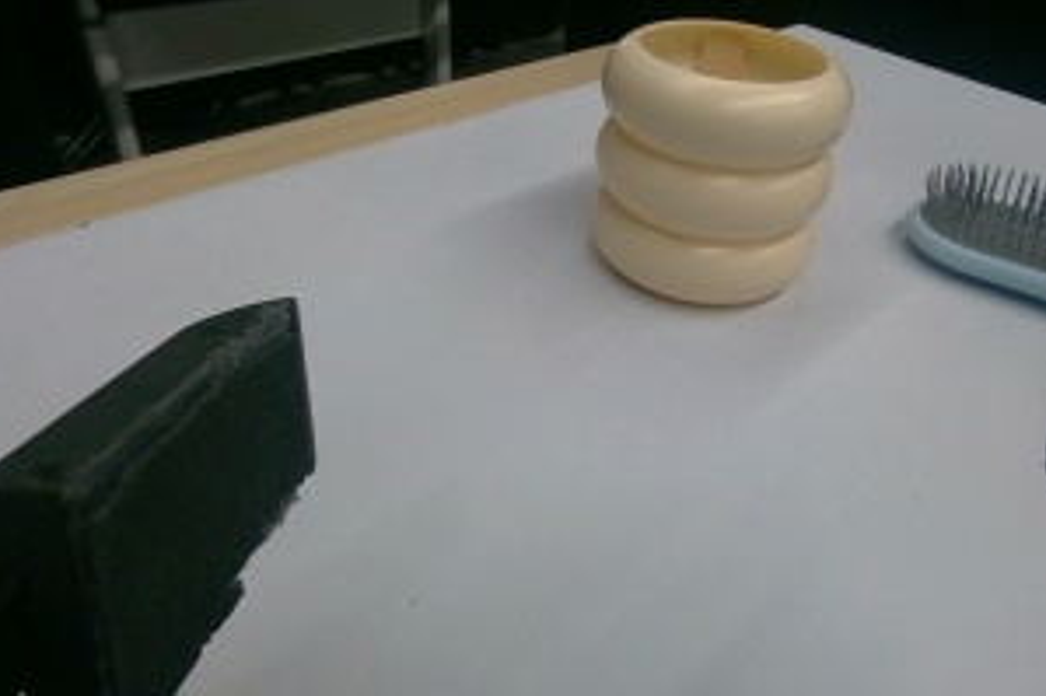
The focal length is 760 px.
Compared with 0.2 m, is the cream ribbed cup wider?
No.
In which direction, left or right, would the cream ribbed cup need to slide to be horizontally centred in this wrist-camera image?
left
